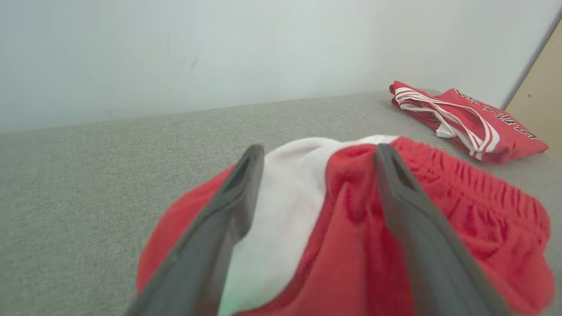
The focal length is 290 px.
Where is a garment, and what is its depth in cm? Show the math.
Position in the image: (478, 126)
Edges: (389, 89), (532, 154)
Apparent size = √((532 − 389)² + (154 − 89)²) = 157 px
Actual size ≈ 21.8 cm
Depth = focal length × actual size ÷ apparent size = 290 × 21.8 ÷ 157 = 40.3 cm
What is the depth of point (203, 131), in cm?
29.1
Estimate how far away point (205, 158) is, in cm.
25.4
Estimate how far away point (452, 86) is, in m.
0.925
